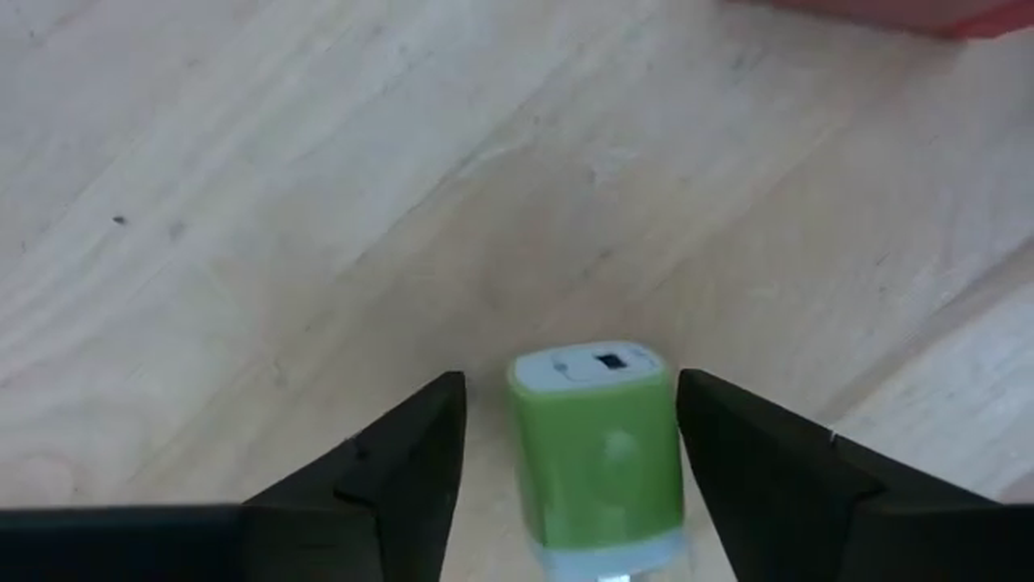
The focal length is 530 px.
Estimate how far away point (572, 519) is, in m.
0.09
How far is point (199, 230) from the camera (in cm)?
10.4
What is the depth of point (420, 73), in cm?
10.0
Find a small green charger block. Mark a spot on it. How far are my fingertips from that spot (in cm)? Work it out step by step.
Where the fingertips would meet: pixel (570, 388), depth ≈ 11.0 cm
Small green charger block: pixel (590, 388), depth ≈ 8.4 cm
Forward = object depth - fingertip depth = 8.4 - 11.0 = -2.6 cm
Right of the fingertips ≈ 0.1 cm
Down from the fingertips ≈ -0.4 cm
Distance = √(forward² + right² + down²) = √((-2.6)² + 0.1² + (-0.4)²) = 2.6 cm
